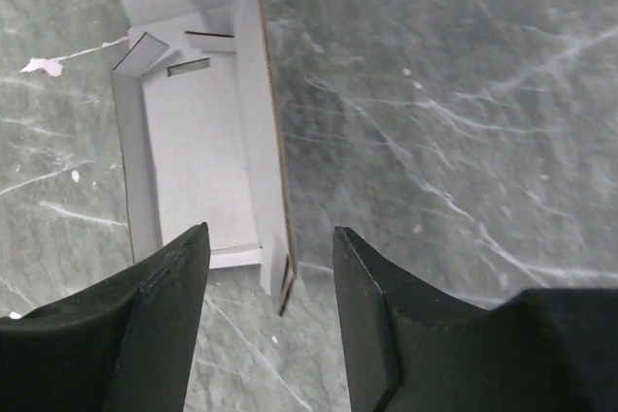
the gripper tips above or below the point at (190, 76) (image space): below
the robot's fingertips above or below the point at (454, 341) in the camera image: above
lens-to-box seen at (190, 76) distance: 27.6 cm
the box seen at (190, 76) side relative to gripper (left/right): left
